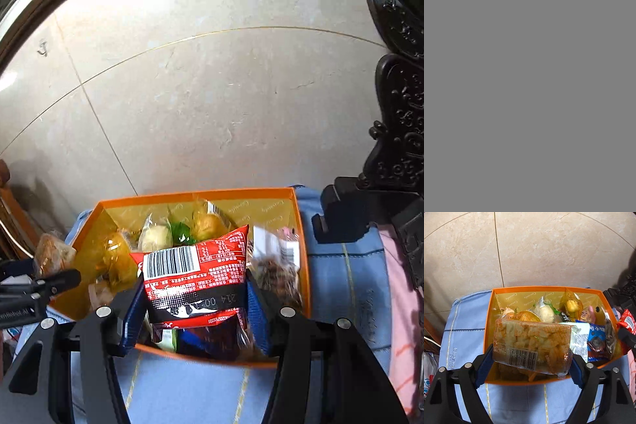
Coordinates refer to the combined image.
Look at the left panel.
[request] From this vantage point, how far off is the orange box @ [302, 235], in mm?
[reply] About 200 mm.
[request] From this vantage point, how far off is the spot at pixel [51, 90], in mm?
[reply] About 254 mm.
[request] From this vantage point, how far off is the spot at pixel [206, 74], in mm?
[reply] About 245 mm.
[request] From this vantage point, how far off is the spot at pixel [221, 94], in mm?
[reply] About 266 mm.
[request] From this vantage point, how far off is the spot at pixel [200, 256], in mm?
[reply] About 109 mm.
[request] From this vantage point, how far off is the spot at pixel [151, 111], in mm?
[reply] About 297 mm.
